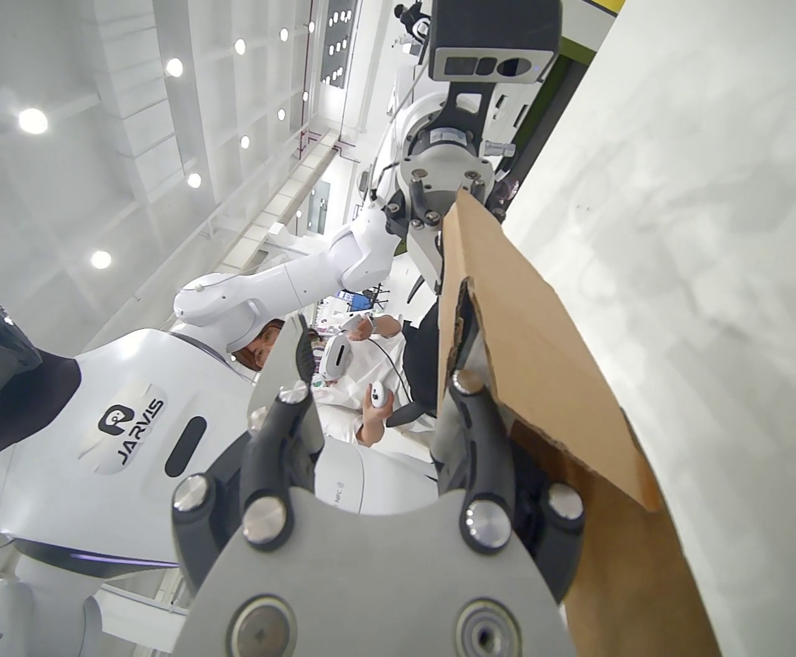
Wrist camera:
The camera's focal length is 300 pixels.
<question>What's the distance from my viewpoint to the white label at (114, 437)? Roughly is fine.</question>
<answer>About 293 mm</answer>
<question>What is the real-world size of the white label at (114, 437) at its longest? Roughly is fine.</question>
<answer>About 99 mm</answer>
